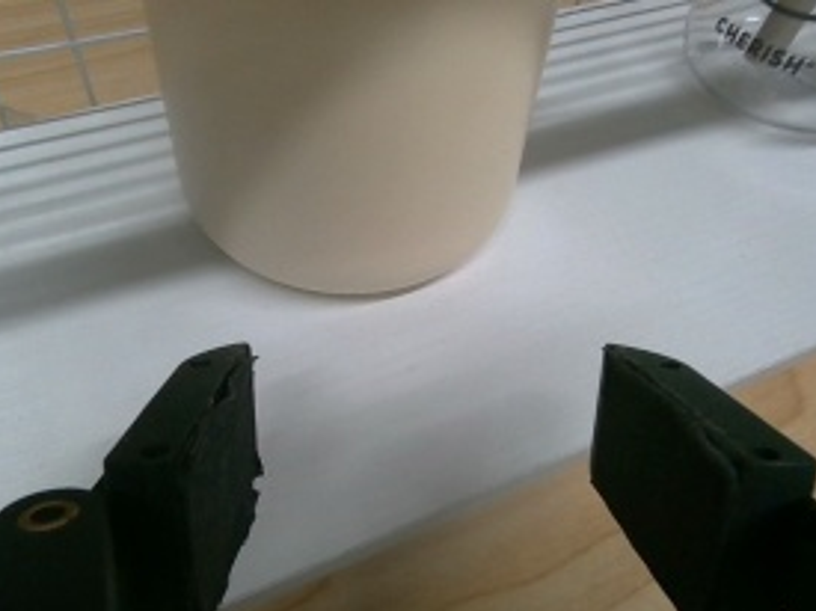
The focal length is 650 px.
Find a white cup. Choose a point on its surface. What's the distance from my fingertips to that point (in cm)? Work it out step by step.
Where the fingertips would meet: pixel (417, 399), depth: about 11.4 cm
White cup: pixel (351, 102), depth: about 11.3 cm
Forward = object depth - fingertip depth = 11.3 - 11.4 = -0.1 cm
Right of the fingertips: about -1.1 cm
Down from the fingertips: about -5.2 cm
Straight-line distance = sqrt(forward^2 + right^2 + down^2) = sqrt((-0.1)^2 + (-1.1)^2 + (-5.2)^2) = 5.3 cm
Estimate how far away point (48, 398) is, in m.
0.138
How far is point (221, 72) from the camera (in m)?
0.114
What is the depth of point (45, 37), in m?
0.241
